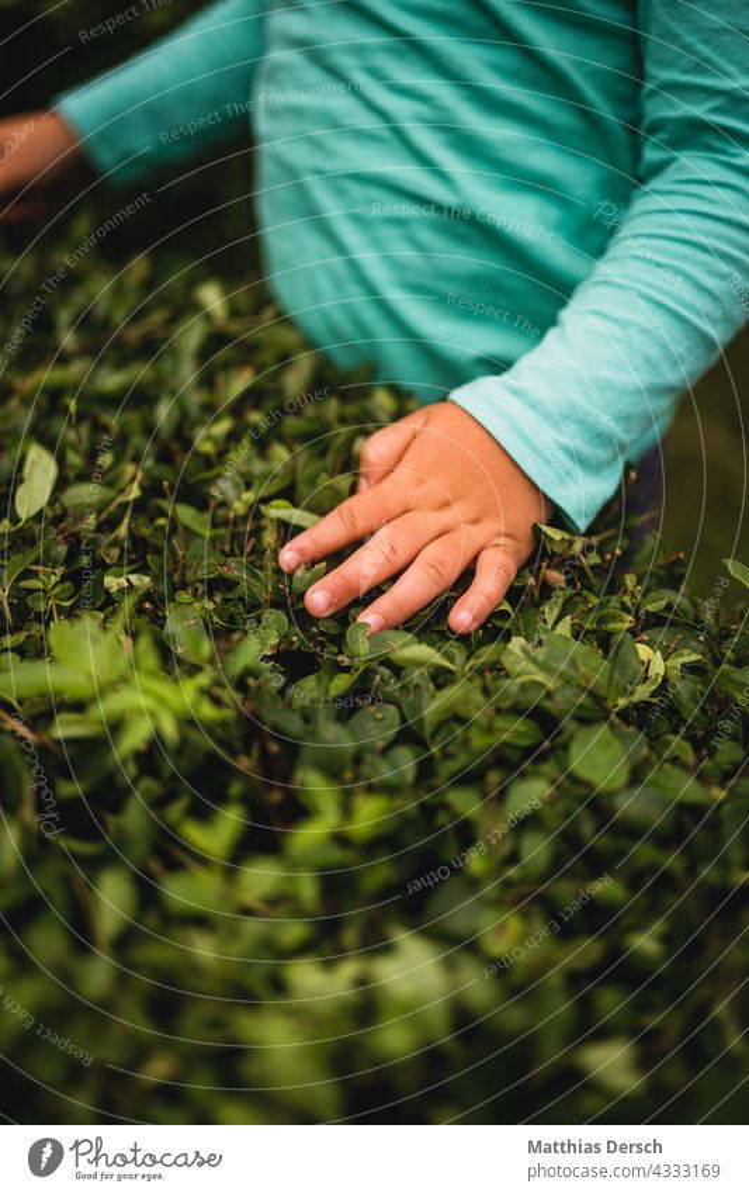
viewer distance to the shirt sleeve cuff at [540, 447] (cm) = 46.1
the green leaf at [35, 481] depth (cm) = 46.4
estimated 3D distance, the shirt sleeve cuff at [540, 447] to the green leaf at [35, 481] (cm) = 23.4
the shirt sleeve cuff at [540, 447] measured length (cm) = 8.4
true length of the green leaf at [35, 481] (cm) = 3.5
